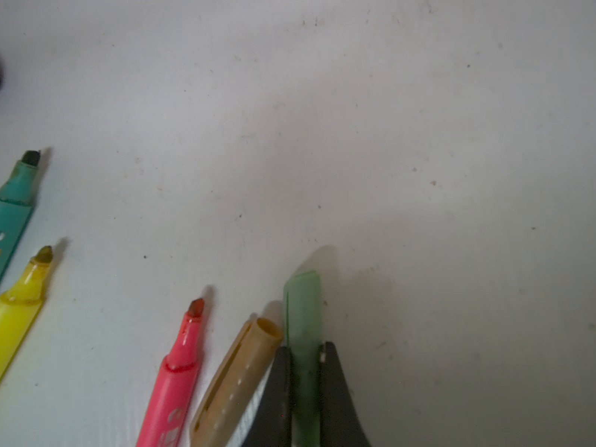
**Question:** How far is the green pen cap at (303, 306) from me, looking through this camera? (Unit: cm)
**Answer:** Roughly 9.1 cm.

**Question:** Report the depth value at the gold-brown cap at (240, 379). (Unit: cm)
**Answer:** Estimated at 10.0 cm.

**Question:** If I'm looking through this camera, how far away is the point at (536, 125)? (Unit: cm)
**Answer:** It's 9.4 cm away.

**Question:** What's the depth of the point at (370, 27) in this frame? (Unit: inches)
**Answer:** I'd estimate 4.3 in.

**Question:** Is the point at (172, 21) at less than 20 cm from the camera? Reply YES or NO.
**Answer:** YES.

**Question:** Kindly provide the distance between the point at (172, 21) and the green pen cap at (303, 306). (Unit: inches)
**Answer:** Somewhere around 5.8 in.

